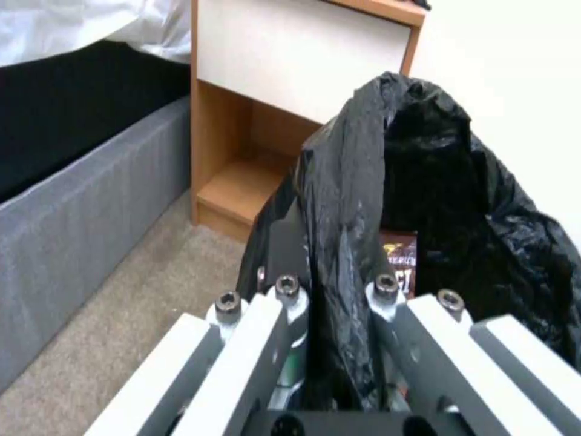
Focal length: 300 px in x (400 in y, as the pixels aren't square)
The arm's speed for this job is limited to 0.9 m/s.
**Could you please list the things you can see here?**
I can see a black plastic bag, a wooden cabinet with a white front, a grey bed-like piece of furniture, a speckled floor, a pale wall and the gripper's jaws.

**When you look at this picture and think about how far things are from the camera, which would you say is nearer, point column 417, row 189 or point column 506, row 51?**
Point column 417, row 189.

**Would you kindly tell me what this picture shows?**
A gripper is at a crumpled black plastic bag in a room, with a wooden cabinet with a white front behind it and a grey bed-like piece of furniture to the left.

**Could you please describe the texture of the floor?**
The floor has a speckled, beige-brown, carpet-like texture.

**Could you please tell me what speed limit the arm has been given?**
The arm's speed limit is 0.9 m/s.

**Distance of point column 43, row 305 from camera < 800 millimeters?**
Yes.

